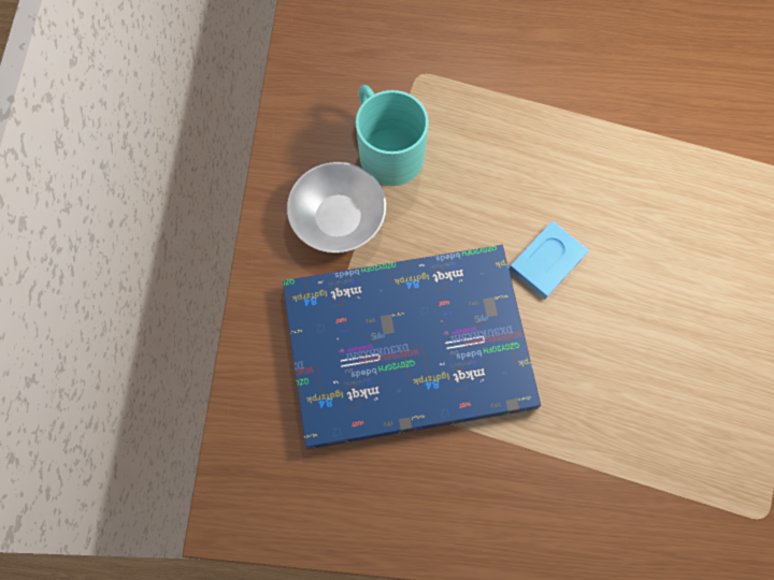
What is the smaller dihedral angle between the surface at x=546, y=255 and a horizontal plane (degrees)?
0 deg
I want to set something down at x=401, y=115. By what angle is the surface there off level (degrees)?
89 deg
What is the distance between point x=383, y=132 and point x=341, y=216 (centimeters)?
12.5 centimeters
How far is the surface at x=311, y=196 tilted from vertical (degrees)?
52 deg
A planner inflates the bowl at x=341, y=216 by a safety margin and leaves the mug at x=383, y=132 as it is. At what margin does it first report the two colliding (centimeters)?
0.6 centimeters
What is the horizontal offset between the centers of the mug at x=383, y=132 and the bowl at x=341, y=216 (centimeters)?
10.4 centimeters
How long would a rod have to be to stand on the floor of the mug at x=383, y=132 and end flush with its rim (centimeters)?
8.0 centimeters
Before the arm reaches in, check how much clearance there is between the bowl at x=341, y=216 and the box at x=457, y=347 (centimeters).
2.1 centimeters
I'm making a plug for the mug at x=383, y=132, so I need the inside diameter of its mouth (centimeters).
7.7 centimeters
